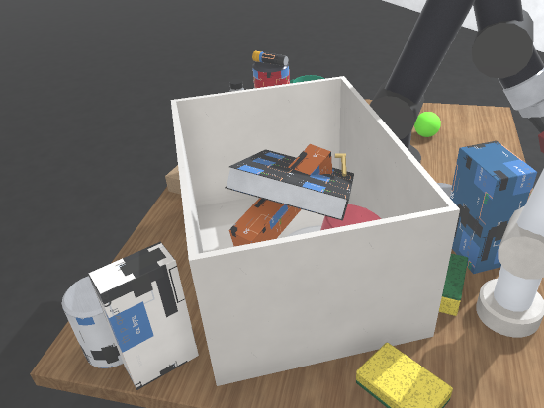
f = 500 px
Could you check which is nearer to the camera, the box at pixel (146, 313) or the point at (331, 177)? Answer: The box at pixel (146, 313)
Which sits further from the lens, the point at (294, 100) or the book at pixel (291, 184)? Answer: The point at (294, 100)
What's the straight distance from the box at pixel (146, 313) over to the sponge at pixel (404, 386)? A rough figure will do. Answer: Approximately 32 cm
Tell me how far into the scene the point at (390, 365) sits, measured from the camera. A rough figure will do. Answer: Approximately 62 cm
Is the distance from the camera to the sponge at pixel (404, 386) smaller than the distance from the camera to the point at (60, 296)? (Y/N) Answer: Y
Between the book at pixel (291, 184) and the point at (60, 296), what's the distance? A rough figure will do. Answer: Approximately 139 cm
Compute the depth of the point at (436, 246) in camera coordinates. A rough figure will do. Answer: Approximately 57 cm
